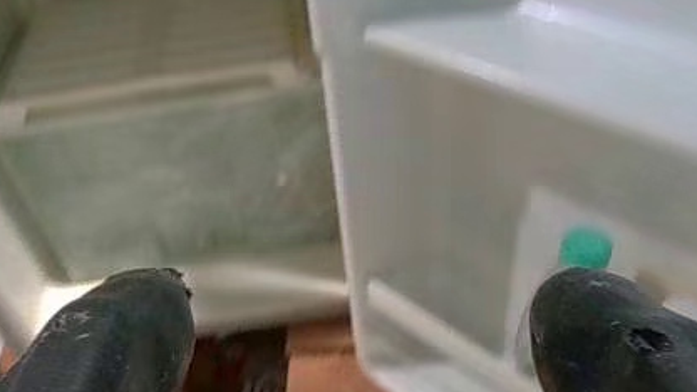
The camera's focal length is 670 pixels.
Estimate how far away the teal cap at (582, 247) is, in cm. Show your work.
Real size ~ 3.0 cm
Opposite edges: (561, 246), (612, 249)
Size in the image = sqrt((612 - 561)**2 + (249 - 246)**2) = 51 px
Distance from the camera = focal length * real size / size in the image = 670 * 3.0 / 51 = 39.4 cm
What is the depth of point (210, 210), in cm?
79.7
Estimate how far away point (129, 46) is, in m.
0.74
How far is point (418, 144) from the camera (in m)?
0.47
